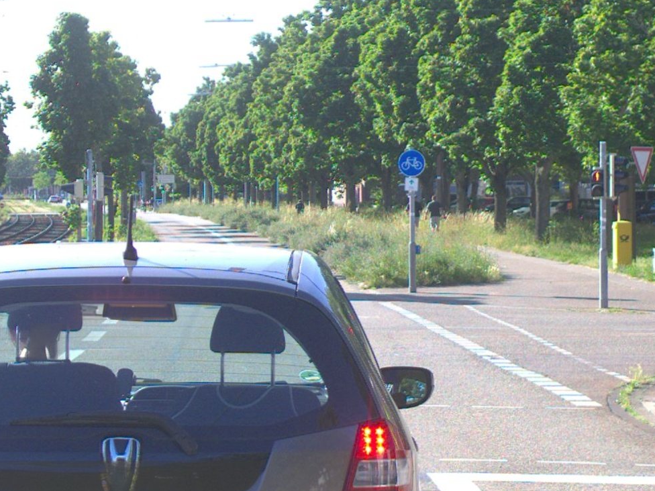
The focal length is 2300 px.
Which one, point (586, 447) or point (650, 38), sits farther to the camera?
point (650, 38)

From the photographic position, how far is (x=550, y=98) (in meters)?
66.0

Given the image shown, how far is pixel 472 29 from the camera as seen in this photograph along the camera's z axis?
255 feet

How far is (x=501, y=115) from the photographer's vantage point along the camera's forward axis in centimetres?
7580

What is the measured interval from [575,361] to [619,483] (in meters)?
13.9

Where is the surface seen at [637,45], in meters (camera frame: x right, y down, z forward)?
(7.04, -4.50, 52.40)

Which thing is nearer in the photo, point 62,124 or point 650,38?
point 650,38

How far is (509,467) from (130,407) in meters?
9.09

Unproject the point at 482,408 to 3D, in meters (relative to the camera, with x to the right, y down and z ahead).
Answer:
(1.44, 1.50, 21.30)

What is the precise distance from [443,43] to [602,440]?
60351 mm

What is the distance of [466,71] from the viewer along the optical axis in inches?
3029

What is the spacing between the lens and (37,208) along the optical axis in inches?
1862

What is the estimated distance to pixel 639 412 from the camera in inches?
850

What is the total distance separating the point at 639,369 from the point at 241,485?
22190 millimetres

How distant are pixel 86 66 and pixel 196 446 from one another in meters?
49.9

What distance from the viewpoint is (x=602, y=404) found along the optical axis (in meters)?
22.3

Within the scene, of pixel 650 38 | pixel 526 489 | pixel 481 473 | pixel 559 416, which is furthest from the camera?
pixel 650 38

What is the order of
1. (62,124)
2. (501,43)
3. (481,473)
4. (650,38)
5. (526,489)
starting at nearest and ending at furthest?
(526,489) → (481,473) → (650,38) → (62,124) → (501,43)

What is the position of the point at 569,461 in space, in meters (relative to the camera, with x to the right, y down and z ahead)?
(1.76, 1.56, 16.81)

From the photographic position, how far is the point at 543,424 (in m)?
20.0

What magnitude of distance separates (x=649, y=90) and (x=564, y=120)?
36.7 ft

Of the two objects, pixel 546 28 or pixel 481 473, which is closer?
pixel 481 473

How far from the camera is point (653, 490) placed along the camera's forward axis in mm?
14781
